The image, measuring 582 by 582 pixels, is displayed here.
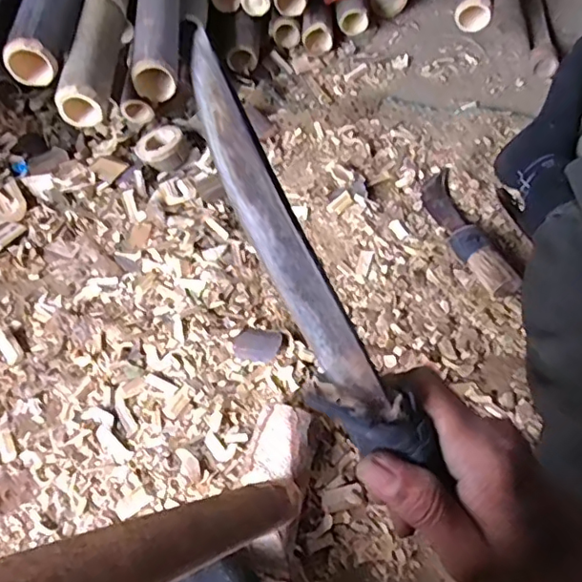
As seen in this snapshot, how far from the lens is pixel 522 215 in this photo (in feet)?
2.698

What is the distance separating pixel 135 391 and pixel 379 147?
53.5cm

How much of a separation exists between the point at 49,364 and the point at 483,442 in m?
0.589

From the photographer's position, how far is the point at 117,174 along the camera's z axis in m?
0.837

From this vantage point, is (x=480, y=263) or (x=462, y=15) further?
(x=462, y=15)

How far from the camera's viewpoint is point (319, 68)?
39.34 inches

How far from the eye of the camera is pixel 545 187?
78.2 centimetres

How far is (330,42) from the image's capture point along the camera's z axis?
99.5cm

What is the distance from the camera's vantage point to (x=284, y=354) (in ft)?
2.268

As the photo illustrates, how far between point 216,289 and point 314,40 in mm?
538

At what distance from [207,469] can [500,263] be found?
17.99 inches

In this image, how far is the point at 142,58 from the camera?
2.520ft

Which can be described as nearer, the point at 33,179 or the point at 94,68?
the point at 94,68

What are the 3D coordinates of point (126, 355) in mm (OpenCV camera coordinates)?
(-210, 82, 702)

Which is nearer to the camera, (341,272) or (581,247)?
(581,247)

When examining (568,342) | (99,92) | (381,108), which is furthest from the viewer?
(381,108)

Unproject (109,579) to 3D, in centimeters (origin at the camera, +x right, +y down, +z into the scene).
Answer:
(-9.7, 15.5, 29.5)

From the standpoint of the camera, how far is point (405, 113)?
940 mm

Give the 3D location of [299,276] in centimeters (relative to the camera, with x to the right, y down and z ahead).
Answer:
(0.3, -0.6, 22.7)

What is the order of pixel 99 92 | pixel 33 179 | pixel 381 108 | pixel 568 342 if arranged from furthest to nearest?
pixel 381 108 → pixel 33 179 → pixel 99 92 → pixel 568 342

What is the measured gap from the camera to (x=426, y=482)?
0.255 metres

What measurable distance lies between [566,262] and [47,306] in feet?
2.196

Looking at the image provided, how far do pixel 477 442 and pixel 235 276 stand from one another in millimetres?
540
